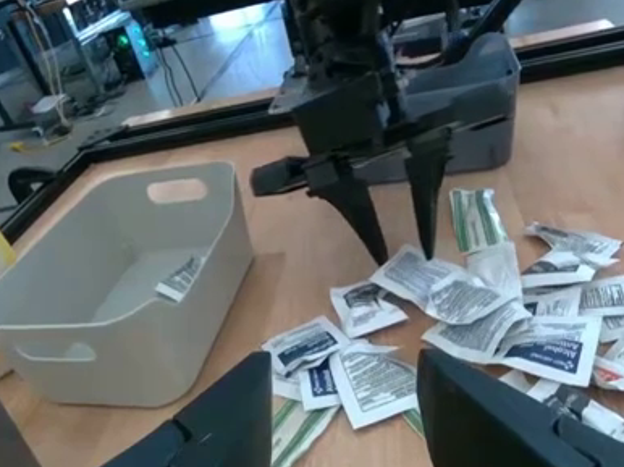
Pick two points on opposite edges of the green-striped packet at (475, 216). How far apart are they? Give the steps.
Actual size ≈ 3.5 cm
Edges: (453, 223), (496, 210)
Apparent size = √((496 − 453)² + (223 − 210)²) = 45 px
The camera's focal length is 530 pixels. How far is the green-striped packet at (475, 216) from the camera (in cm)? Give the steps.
Distance from the camera = focal length × actual size / apparent size = 530 × 3.5 / 45 = 41.2 cm
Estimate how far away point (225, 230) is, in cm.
37.6
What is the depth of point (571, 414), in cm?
24.4
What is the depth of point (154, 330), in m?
0.29
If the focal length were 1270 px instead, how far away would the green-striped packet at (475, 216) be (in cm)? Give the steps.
Distance from the camera = focal length × actual size / apparent size = 1270 × 3.5 / 45 = 98.8 cm
